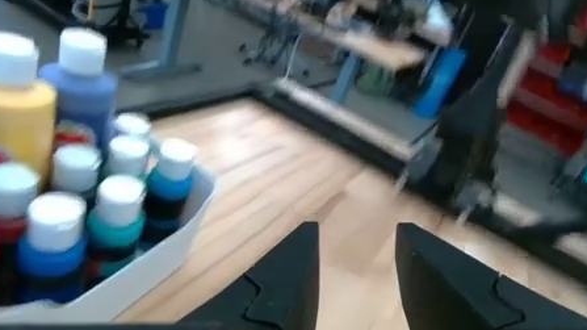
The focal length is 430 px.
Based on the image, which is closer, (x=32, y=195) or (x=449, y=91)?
(x=32, y=195)

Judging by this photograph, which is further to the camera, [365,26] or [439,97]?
[439,97]

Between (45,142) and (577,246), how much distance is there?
2.506 feet

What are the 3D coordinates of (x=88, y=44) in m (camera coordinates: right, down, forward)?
(-0.138, -0.082, 0.296)

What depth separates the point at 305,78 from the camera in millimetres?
3815

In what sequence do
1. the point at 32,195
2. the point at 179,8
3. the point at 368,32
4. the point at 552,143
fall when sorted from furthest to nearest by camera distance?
1. the point at 552,143
2. the point at 179,8
3. the point at 368,32
4. the point at 32,195

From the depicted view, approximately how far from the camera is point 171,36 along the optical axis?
9.300 feet

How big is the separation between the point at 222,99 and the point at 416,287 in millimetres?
653

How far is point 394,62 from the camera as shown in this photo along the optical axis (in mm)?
1971

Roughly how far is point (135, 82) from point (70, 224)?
261.7 centimetres

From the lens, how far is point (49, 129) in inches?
11.15

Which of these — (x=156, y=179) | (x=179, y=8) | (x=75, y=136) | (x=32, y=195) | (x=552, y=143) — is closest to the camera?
(x=32, y=195)

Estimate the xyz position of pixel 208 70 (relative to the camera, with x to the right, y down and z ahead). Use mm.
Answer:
(-632, -707, 3235)

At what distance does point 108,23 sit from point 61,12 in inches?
11.76

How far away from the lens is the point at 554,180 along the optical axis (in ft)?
12.526

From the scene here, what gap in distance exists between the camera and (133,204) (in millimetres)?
278

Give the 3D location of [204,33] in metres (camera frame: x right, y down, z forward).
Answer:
(-0.815, -1.210, 3.988)

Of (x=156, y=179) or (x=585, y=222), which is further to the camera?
(x=585, y=222)

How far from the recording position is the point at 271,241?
17.64 inches

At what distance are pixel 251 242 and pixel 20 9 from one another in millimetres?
3293

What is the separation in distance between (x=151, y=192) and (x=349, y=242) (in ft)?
0.799

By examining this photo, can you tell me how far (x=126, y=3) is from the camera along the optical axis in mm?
2860

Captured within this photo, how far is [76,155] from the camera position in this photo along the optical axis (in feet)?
0.957
